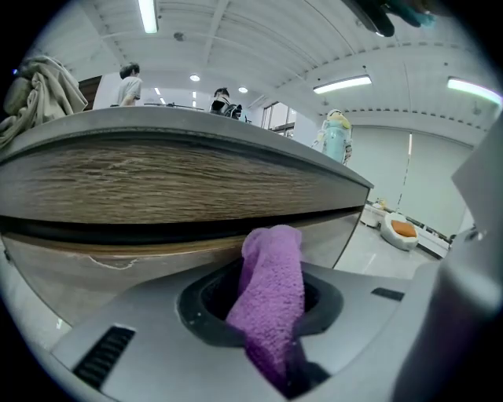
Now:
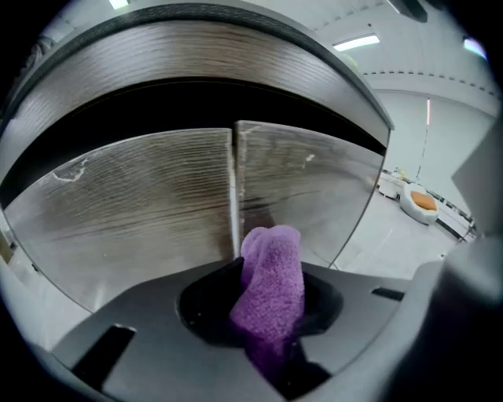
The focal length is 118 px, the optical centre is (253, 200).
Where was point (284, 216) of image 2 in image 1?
hidden
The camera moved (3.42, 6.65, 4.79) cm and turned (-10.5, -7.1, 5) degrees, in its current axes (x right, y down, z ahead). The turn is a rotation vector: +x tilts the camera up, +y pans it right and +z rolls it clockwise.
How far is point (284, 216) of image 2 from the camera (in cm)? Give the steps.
In image 1: hidden, so can't triangulate
Estimated depth ≈ 13.0 cm
